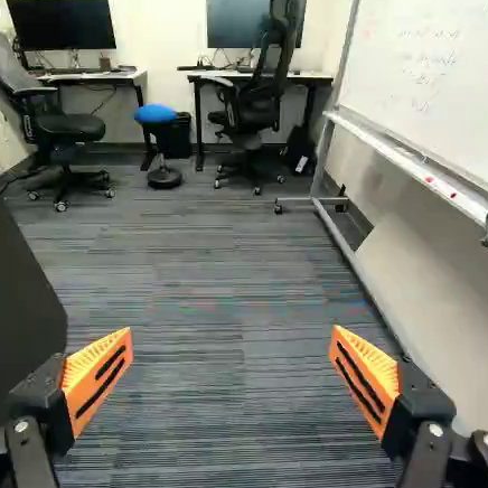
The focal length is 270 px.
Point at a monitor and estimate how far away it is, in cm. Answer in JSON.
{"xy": [54, 22], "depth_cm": 212.2}
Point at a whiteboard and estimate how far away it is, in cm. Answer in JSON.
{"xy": [465, 75], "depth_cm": 72.8}
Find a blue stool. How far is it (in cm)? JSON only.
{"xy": [156, 118], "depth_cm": 193.3}
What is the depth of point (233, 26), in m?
2.219
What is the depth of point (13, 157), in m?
2.467
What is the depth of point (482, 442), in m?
0.098
